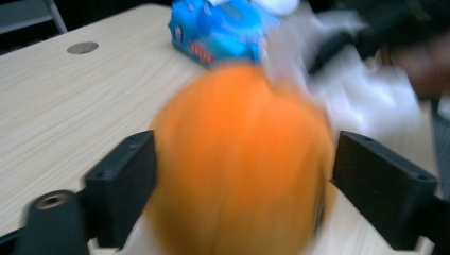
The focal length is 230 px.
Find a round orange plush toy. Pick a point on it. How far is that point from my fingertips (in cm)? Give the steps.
Where the fingertips would meet: at (245, 140), depth ~ 11.2 cm
Round orange plush toy: at (244, 137), depth ~ 10.3 cm
Forward = object depth - fingertip depth = 10.3 - 11.2 = -0.9 cm
Right of the fingertips ~ -0.1 cm
Down from the fingertips ~ -0.2 cm
Straight-line distance = sqrt(forward**2 + right**2 + down**2) = sqrt((-0.9)**2 + (-0.1)**2 + (-0.2)**2) = 0.9 cm
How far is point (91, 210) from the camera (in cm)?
6.1
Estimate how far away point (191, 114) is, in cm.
9.5
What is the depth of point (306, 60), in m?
0.120
